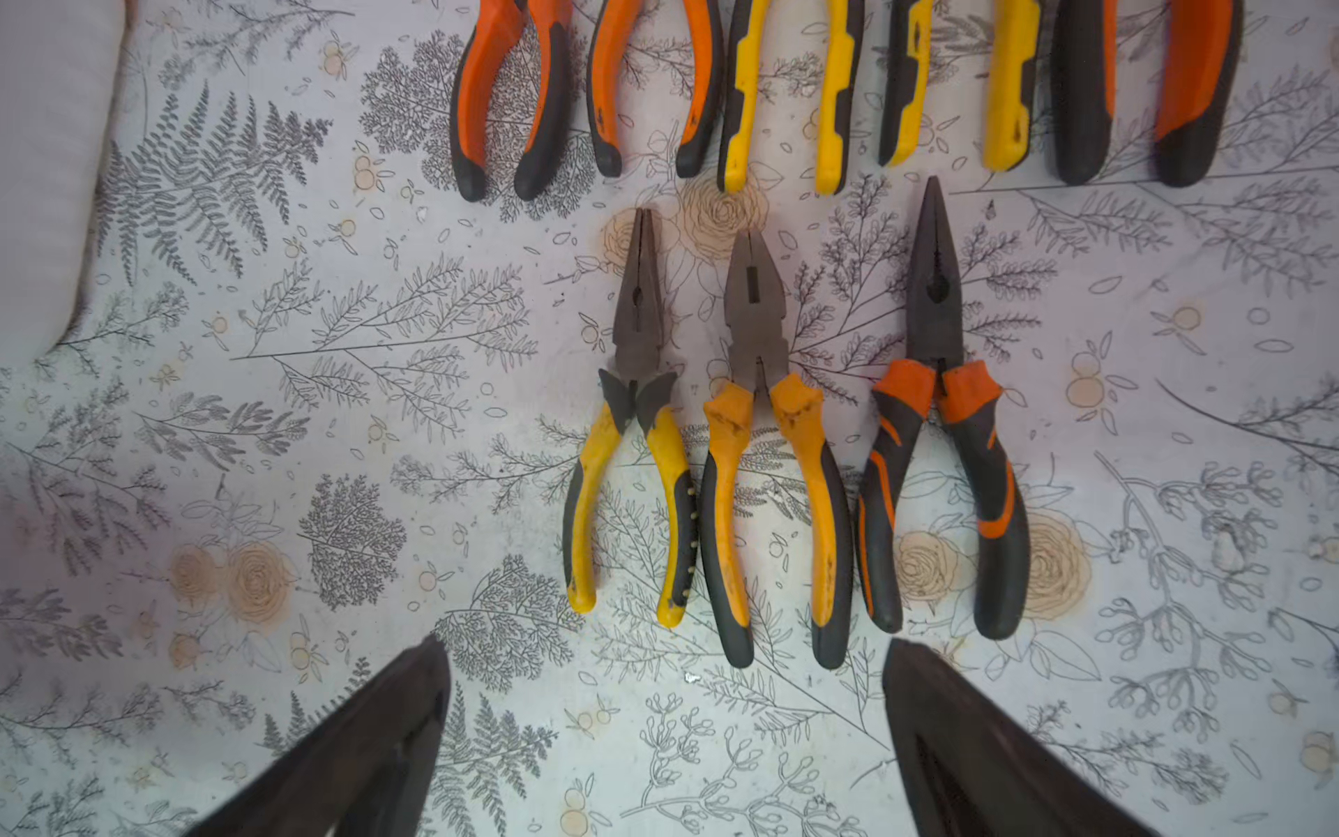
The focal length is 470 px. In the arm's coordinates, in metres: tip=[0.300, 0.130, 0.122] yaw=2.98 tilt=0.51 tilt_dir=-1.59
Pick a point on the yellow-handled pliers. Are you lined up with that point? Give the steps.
Yellow-handled pliers: pixel (639, 390)
Where the gripper would land: (679, 555)
Error right in the image: about -0.018 m
Error up in the image: about 0.063 m
Image right, in the arm's axes = (cos(yaw), sin(yaw)) = (cos(2.98), sin(2.98)) = (-0.987, 0.161)
Image up, in the arm's axes = (-sin(yaw), cos(yaw)) = (-0.161, -0.987)
Move = error right * image right + error up * image up = -0.018 * (-0.987, 0.161) + 0.063 * (-0.161, -0.987) = (0.008, -0.065) m
New position = tip + move = (0.300, 0.130) + (0.008, -0.065) = (0.308, 0.065) m
Length of the move = sqrt(0.008^2 + (-0.065)^2) = 0.065 m
Lined up (within 0.02 m)? 0.065 >= 0.02, so no
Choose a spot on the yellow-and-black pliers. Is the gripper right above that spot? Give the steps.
Yellow-and-black pliers: pixel (839, 97)
Where the gripper would land: (679, 555)
Error right in the image: about 0.061 m
Error up in the image: about 0.167 m
Image right, in the arm's axes = (cos(yaw), sin(yaw)) = (cos(2.98), sin(2.98)) = (-0.987, 0.161)
Image up, in the arm's axes = (-sin(yaw), cos(yaw)) = (-0.161, -0.987)
Move = error right * image right + error up * image up = 0.061 * (-0.987, 0.161) + 0.167 * (-0.161, -0.987) = (-0.087, -0.155) m
New position = tip + move = (0.300, 0.130) + (-0.087, -0.155) = (0.213, -0.025) m
Length of the move = sqrt((-0.087)^2 + (-0.155)^2) = 0.178 m
Lined up (within 0.02 m)? 0.178 >= 0.02, so no
